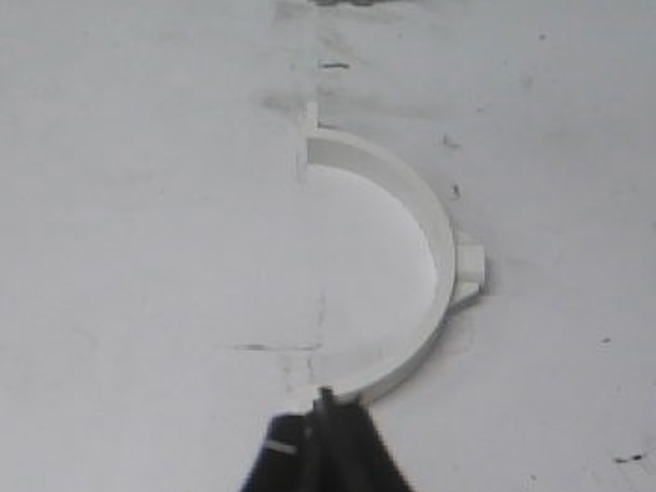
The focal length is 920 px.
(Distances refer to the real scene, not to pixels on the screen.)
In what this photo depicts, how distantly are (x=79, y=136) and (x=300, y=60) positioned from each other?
0.110 m

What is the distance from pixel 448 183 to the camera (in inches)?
15.86

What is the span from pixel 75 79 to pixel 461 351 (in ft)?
0.720

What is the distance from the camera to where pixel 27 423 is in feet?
1.140

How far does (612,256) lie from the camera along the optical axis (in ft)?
1.259

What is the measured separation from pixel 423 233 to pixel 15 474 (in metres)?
0.187

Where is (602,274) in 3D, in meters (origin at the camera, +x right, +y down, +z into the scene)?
(0.112, 0.012, 0.380)

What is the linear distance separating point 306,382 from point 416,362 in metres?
0.043

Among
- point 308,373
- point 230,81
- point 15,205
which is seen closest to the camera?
point 308,373

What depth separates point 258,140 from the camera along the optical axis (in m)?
0.414

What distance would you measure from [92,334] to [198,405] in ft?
0.175

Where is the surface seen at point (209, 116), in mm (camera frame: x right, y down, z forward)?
(-55, -60, 420)

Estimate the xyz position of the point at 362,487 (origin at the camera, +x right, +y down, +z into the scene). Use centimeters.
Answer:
(0.3, 2.4, 9.2)

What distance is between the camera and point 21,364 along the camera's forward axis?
0.359 m

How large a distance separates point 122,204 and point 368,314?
118 mm

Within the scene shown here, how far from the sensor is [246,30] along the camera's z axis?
44.6cm

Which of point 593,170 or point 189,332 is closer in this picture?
point 189,332

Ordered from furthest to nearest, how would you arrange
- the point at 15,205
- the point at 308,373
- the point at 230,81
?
the point at 230,81
the point at 15,205
the point at 308,373

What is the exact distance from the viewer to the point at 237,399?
0.353m

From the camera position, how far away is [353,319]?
0.370 meters

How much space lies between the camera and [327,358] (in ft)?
1.187

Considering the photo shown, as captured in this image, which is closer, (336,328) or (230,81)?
(336,328)

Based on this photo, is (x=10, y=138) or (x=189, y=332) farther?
(x=10, y=138)
